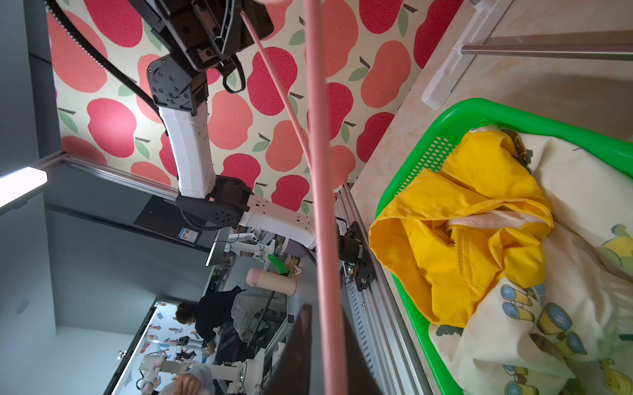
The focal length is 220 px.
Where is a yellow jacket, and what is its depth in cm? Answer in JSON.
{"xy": [449, 264], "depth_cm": 29.7}
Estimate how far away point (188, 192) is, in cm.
41.1
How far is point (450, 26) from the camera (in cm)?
59.7
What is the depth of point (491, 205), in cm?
25.8
